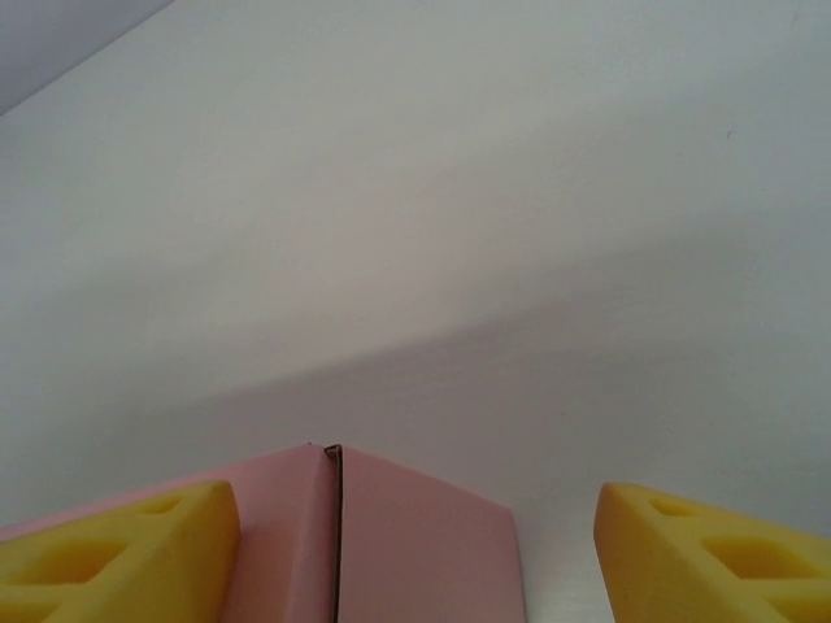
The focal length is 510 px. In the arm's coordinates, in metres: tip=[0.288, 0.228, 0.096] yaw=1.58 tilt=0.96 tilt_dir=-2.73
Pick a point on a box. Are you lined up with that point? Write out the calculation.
Box: pixel (356, 537)
Spot straight below the gripper: (555, 510)
Gap right in the picture: about -0.011 m
Gap up in the picture: about -0.006 m
Picture right, in the arm's axes = (cos(yaw), sin(yaw)) = (cos(1.58), sin(1.58)) = (-0.009, 1.000)
Picture up, in the arm's axes = (-sin(yaw), cos(yaw)) = (-1.000, -0.009)
Move = gap right * picture right + gap up * picture up = -0.011 * (-0.009, 1.000) + (-0.006) * (-1.000, -0.009) = (0.006, -0.011) m
Target = tip + move = (0.288, 0.228) + (0.006, -0.011) = (0.294, 0.217) m
Distance to move = sqrt(0.006^2 + (-0.011)^2) = 0.013 m
Lined up (within 0.02 m)? 0.013 < 0.02, so yes
